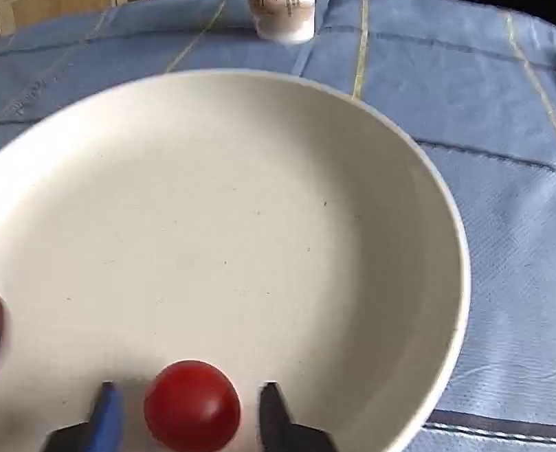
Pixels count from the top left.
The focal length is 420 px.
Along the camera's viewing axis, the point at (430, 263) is 6.3 inches out.
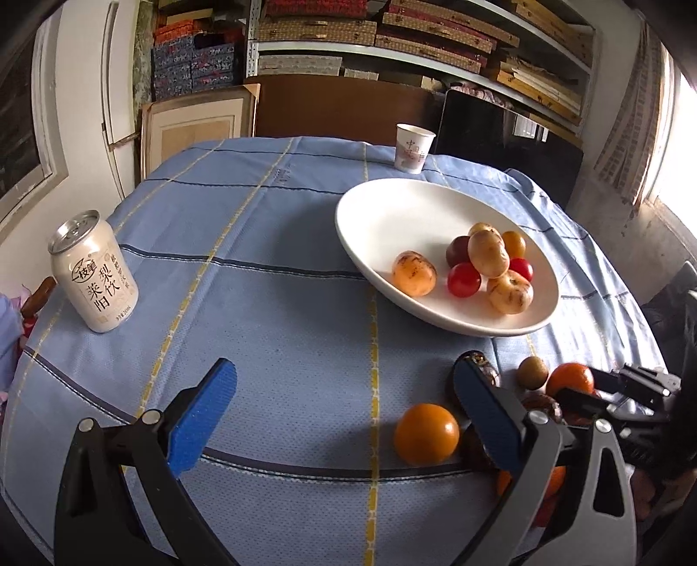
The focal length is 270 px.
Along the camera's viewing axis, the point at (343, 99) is 40.0 inches out.
